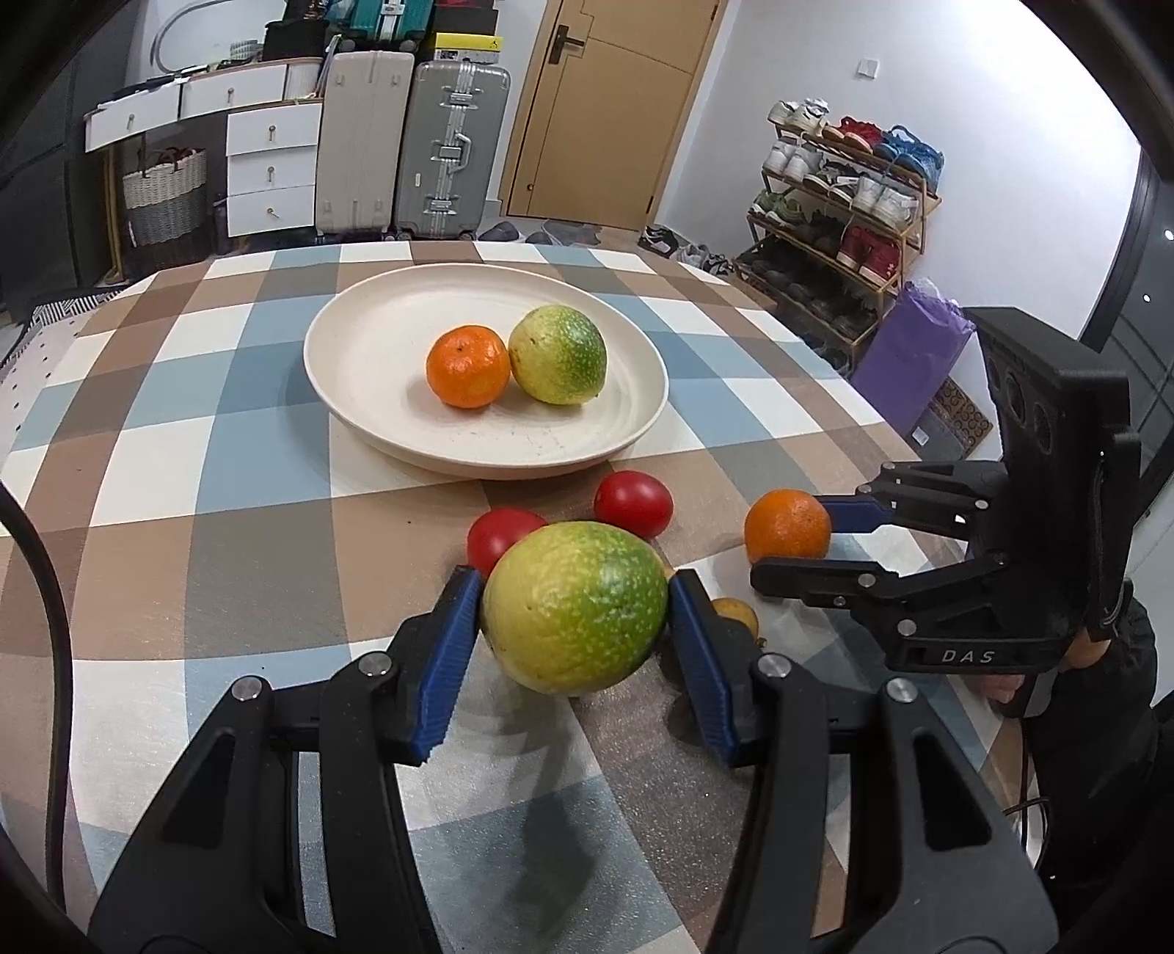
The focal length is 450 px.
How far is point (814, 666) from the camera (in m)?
0.163
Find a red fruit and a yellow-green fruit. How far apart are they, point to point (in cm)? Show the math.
Red fruit: at (633, 501), depth ≈ 17.4 cm
Yellow-green fruit: at (577, 601), depth ≈ 10.1 cm
Gap in the image plane ≈ 2.8 cm
Depth gap = 17.4 - 10.1 = 7.3 cm
Straight-line distance = √(gap in the image plane² + depth gap²) = √(2.8² + 7.3²) = 7.8 cm
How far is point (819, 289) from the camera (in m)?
1.410
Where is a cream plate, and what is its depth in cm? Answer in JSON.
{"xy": [368, 343], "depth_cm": 23.8}
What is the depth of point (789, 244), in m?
1.569
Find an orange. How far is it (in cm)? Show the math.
Position in the image: (467, 359)
Opposite edges: (426, 366), (510, 366)
Size in pixels = 510 - 426 = 84 px
Actual size ≈ 4.0 cm
Depth = focal length · actual size / size in pixels = 450 · 4.0 / 84 = 21.4 cm
